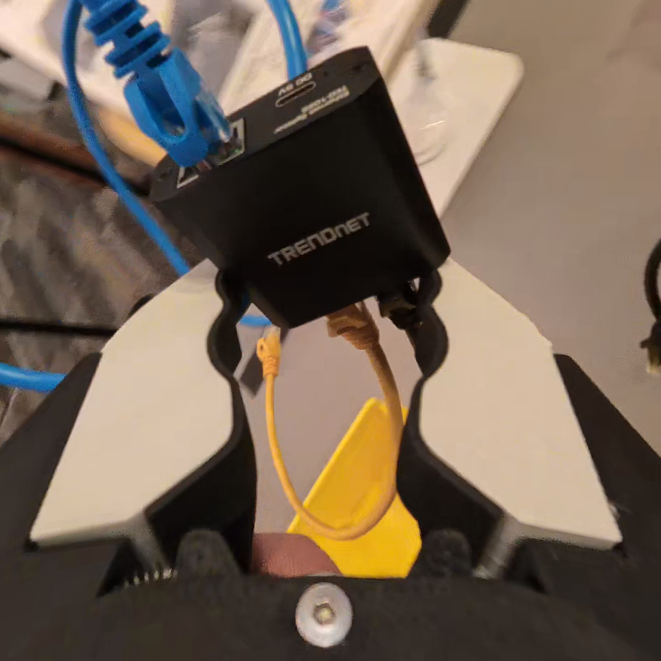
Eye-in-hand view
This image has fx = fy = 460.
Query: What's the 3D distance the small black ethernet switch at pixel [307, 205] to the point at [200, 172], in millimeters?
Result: 23 millimeters
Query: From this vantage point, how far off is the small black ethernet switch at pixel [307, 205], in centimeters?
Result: 9.6 centimeters
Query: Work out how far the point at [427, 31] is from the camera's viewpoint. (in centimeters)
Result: 57.7 centimeters
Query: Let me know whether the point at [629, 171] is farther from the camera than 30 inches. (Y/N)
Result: N
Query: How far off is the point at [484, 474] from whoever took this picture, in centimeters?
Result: 6.9 centimeters
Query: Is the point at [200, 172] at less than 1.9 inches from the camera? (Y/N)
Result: N
